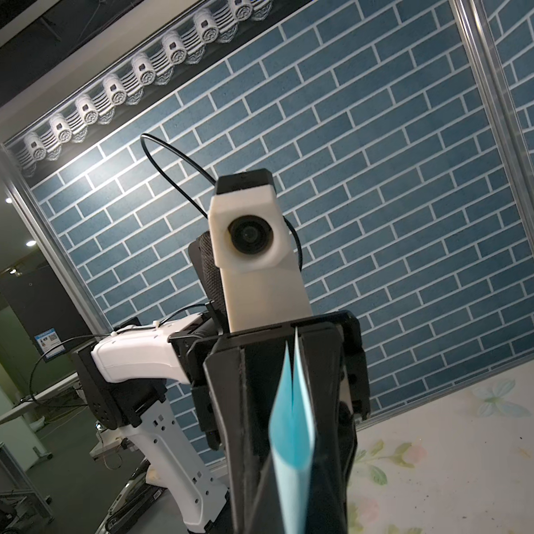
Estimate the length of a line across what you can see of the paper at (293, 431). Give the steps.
Real span ≈ 1.4 cm
Edge pixels: (269, 431), (314, 431)
Apparent span = 314 - 269 = 45 px
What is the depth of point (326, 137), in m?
0.63
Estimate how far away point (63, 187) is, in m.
0.68
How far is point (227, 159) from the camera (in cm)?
64.7
